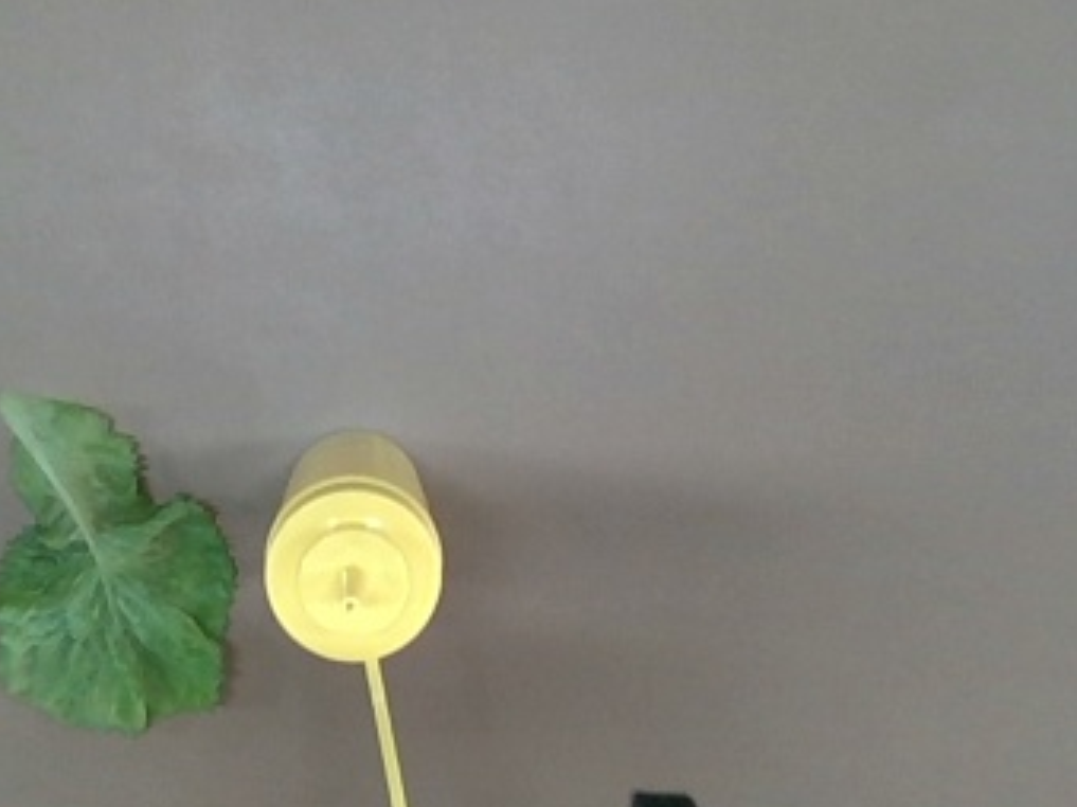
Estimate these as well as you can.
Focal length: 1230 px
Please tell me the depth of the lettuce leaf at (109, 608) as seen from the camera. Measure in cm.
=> 57.3cm
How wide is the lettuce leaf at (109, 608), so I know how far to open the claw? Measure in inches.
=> 4.3in
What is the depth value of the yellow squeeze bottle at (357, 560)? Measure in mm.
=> 411mm
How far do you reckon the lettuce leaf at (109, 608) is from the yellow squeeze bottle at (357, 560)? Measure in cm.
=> 20.4cm
